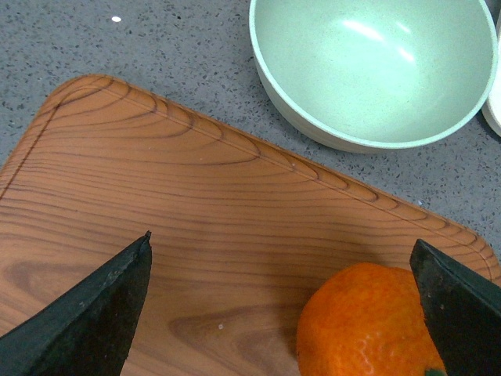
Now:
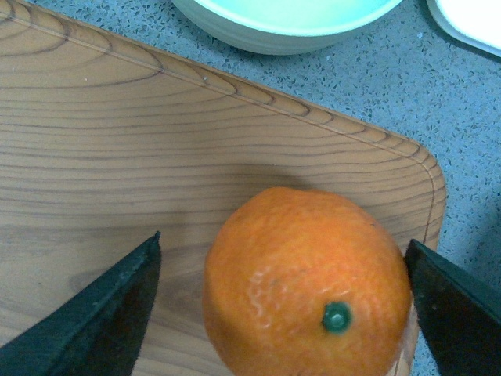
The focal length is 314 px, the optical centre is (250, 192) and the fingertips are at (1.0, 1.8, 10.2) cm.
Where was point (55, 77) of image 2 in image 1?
[179, 156]
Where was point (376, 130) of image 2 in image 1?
[436, 218]
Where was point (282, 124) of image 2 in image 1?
[354, 207]
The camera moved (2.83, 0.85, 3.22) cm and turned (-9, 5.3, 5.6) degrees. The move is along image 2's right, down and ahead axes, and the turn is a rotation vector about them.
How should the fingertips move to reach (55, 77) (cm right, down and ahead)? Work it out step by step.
Same point in image 1: (179, 156)
Lens distortion: small
With the camera's turn undone = (179, 156) rotated by (9, -5.3, -5.6) degrees = (139, 112)
Shift in x = 139 - 55 = 84 px
Pixels from centre = 139 - 250 = -111 px
Depth = (focal length × move right - pixels from centre × move ahead) / shift = (314 × 2.83 - (-111) × 3.22) / 84 = (888.62 - (-357.42)) / 84 = 1246.04 / 84 = 14.8 cm
Right of the camera ≈ -9.3 cm
Down from the camera ≈ -5.5 cm
Offset = (right, down, depth) - fingertips = (-9.3, -5.5, 14.8) - (1.0, 1.8, 10.2) = (-10.3, -7.3, 4.6) cm
Between the fingers? no
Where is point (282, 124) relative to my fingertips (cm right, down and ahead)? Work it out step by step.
Same point in image 1: (354, 207)
Lens distortion: small
With the camera's turn undone = (354, 207) rotated by (9, -5.3, -5.6) degrees = (322, 149)
Shift in x = 322 - 282 = 40 px
Pixels from centre = 322 - 250 = 72 px
Depth = (focal length × move right - pixels from centre × move ahead) / shift = (314 × 2.83 - 72 × 3.22) / 40 = (888.62 - 231.84) / 40 = 656.78 / 40 = 16.4 cm
Right of the camera = (x - centre x) × depth / focal length = (282 - 250) × 16.4 / 314 = 1.7 cm
Down from the camera = (y - centre y) × depth / focal length = (124 - 192) × 16.4 / 314 = -3.6 cm
Offset = (right, down, depth) - fingertips = (1.7, -3.6, 16.4) - (1.0, 1.8, 10.2) = (0.7, -5.4, 6.2) cm
Between the fingers? no
